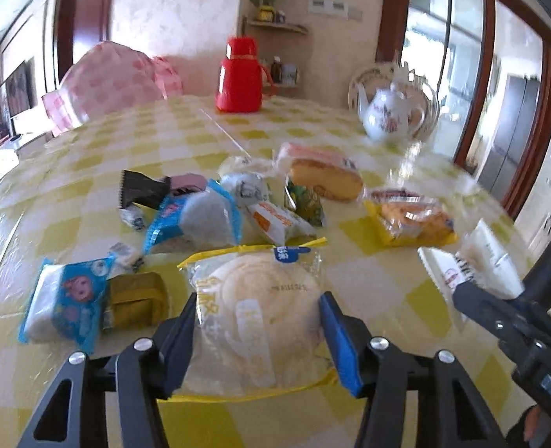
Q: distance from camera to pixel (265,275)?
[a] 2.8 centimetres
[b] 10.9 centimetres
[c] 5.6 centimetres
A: [b] 10.9 centimetres
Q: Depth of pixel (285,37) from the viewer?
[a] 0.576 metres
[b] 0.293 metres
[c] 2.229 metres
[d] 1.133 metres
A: [d] 1.133 metres
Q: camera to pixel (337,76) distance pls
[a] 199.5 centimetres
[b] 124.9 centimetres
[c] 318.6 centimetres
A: [b] 124.9 centimetres
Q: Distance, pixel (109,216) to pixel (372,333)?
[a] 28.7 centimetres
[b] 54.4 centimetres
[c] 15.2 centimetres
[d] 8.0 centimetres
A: [a] 28.7 centimetres
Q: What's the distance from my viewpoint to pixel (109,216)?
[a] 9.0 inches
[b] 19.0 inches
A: [a] 9.0 inches
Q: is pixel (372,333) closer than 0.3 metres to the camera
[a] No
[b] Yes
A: [b] Yes
